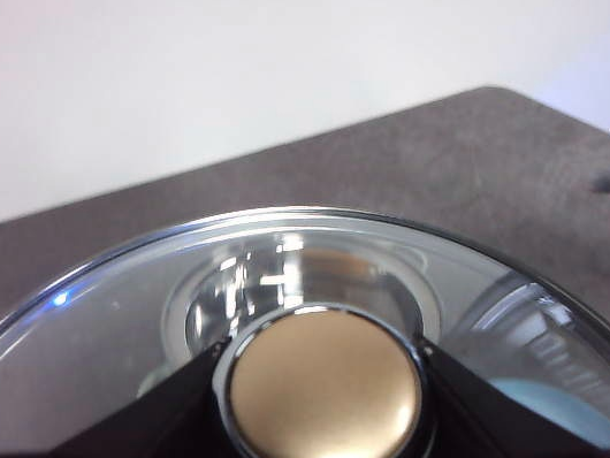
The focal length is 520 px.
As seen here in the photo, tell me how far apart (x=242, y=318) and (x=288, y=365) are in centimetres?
9.1

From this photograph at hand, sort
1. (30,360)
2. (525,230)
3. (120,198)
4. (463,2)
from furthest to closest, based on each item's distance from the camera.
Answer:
1. (463,2)
2. (120,198)
3. (525,230)
4. (30,360)

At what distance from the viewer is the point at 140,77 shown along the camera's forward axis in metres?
0.770

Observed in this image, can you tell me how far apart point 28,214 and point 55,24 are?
27.8cm

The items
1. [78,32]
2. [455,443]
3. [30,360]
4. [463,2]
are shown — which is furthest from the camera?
[463,2]

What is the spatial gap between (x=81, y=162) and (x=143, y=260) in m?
0.672

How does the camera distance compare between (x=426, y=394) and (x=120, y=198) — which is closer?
(x=426, y=394)

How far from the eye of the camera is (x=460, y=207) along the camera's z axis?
794 millimetres

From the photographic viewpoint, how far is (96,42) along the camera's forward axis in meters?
0.713

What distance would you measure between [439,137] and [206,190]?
44.2cm

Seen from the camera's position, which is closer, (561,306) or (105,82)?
(561,306)

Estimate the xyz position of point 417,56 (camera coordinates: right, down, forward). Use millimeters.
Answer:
(219, -335, 1026)

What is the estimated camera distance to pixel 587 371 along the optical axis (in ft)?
0.528

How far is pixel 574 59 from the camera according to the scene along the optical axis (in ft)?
4.292

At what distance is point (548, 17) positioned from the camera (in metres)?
1.170

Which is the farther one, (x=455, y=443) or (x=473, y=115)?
(x=473, y=115)

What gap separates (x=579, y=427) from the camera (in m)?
0.147

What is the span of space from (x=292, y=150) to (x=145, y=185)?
0.260 meters

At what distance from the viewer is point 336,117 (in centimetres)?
100.2

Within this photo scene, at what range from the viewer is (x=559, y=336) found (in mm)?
170

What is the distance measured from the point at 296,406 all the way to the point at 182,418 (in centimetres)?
2.0

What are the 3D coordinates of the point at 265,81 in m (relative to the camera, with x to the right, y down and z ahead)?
(-0.066, -0.246, 0.881)

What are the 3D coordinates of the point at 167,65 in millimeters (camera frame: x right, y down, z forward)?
(-200, -239, 781)
